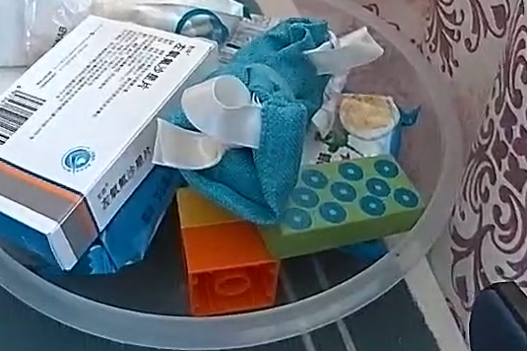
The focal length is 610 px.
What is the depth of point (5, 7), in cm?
25.4
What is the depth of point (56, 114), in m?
0.210
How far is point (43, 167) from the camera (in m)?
0.192
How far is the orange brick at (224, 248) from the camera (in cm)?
20.6
